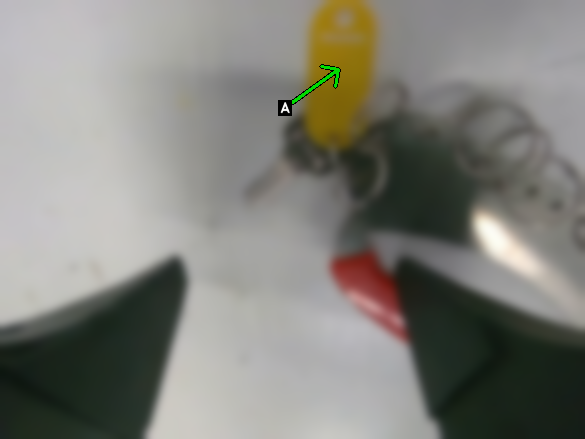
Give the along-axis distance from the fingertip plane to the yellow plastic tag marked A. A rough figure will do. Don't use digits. Four centimetres.
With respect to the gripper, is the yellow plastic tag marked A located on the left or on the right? Right.
